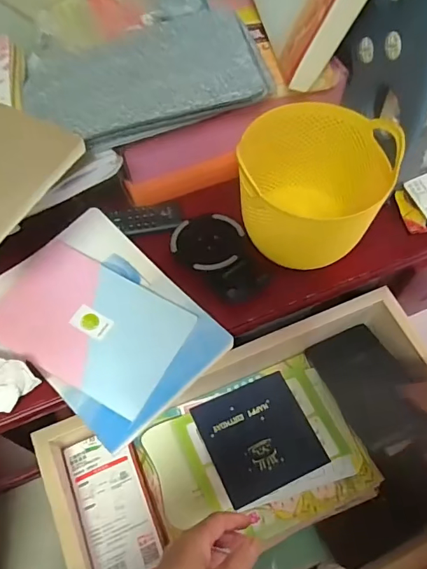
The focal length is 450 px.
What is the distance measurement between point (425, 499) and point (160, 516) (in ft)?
1.303

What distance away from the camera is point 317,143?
577 millimetres

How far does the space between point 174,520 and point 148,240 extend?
1.184 ft

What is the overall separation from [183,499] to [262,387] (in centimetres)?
19.2

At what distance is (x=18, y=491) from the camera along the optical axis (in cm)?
74.5

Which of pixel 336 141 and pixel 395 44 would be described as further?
pixel 336 141

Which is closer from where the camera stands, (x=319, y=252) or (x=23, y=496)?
(x=319, y=252)

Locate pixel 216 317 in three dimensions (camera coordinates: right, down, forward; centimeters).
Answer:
(0.4, 4.1, 54.0)

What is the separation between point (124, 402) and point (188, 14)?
43.3 cm

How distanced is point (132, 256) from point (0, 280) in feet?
0.519

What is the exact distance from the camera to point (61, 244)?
1.891 feet

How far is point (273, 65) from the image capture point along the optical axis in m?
0.574

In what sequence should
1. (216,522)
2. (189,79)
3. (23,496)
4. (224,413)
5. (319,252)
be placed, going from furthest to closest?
(23,496)
(224,413)
(319,252)
(189,79)
(216,522)

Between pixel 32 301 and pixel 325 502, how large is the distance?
17.85 inches

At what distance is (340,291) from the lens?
58.9cm

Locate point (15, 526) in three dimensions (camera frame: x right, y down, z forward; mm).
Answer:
(-327, 401, 723)

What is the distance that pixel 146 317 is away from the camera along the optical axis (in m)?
0.536

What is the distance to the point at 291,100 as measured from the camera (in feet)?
1.871

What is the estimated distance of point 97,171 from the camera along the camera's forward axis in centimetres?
49.0

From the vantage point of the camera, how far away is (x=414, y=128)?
1.731 feet

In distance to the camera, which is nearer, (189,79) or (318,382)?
(189,79)

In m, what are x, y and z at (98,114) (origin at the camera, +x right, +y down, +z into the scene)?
(-0.116, -0.169, 0.476)

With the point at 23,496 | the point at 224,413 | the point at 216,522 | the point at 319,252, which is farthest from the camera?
the point at 23,496
